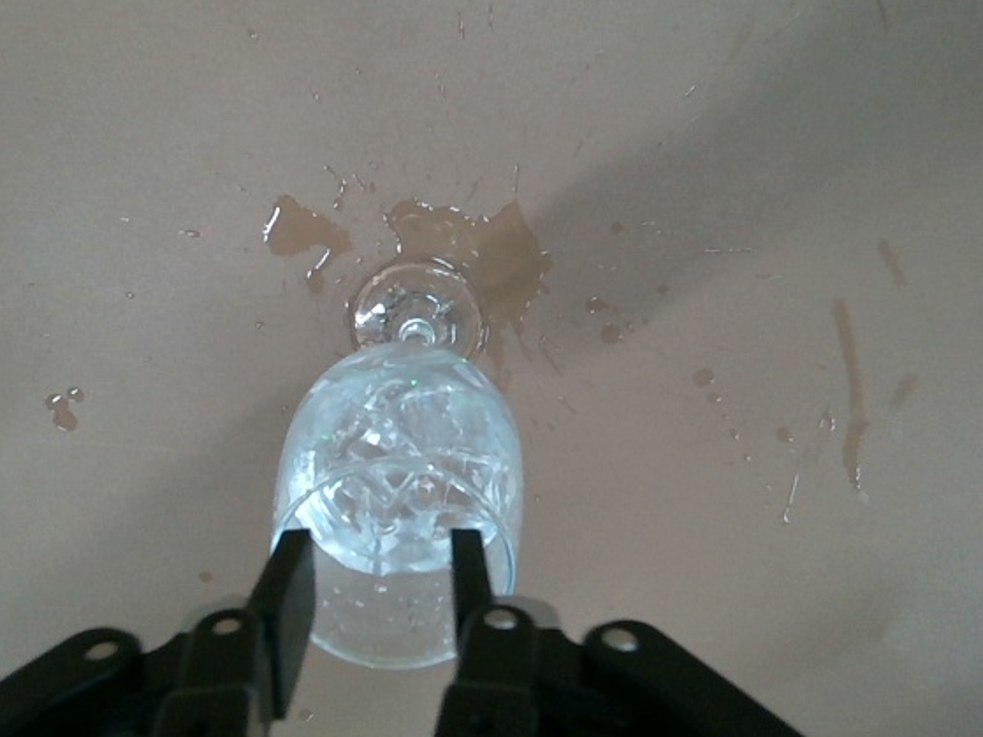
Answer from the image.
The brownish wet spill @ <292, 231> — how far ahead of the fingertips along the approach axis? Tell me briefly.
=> Something like 19.3cm.
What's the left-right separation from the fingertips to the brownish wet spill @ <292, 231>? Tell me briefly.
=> Something like 5.4cm to the left.
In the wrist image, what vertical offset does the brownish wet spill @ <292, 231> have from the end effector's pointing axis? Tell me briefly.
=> Target offset 8.2cm up.
